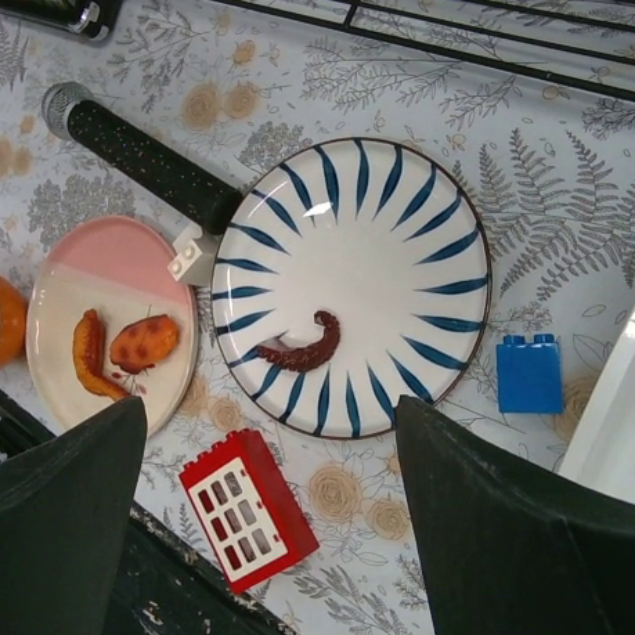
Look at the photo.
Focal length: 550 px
[request] Is it false that the blue block at (x=530, y=376) sits left of the photo's centre?
[reply] yes
[request] To bring the blue block at (x=530, y=376) within the gripper's grasp, should the gripper travel toward the camera image's right side?
[reply] yes
